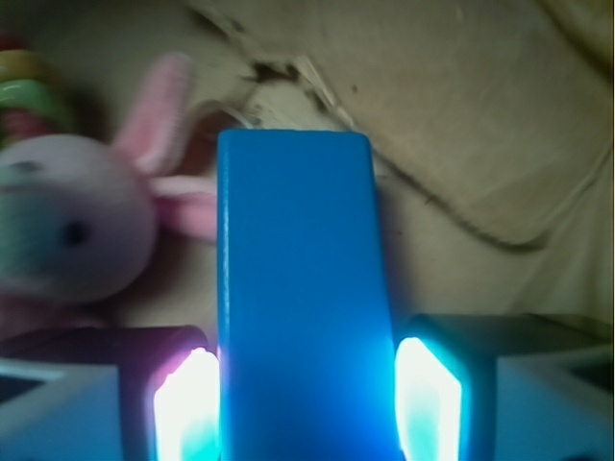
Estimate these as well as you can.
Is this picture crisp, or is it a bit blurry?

It's a bit blurry, with the background looking especially soft.

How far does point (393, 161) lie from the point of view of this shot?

Somewhere near 7.6 centimeters.

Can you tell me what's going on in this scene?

A gripper with glowing fingertips is holding a smooth blue block in the middle of the view. To the left is a soft toy with a rounded head and long pink ears, next to some colourful rounded pieces. Behind them is a creased, brownish surface with a dark, wavy line across it.

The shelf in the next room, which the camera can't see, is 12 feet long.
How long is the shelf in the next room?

The shelf in the next room is 12 feet long.

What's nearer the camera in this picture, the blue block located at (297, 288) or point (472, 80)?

The blue block located at (297, 288) is nearer the lens.

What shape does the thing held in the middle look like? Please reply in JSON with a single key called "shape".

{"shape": "rectangular"}

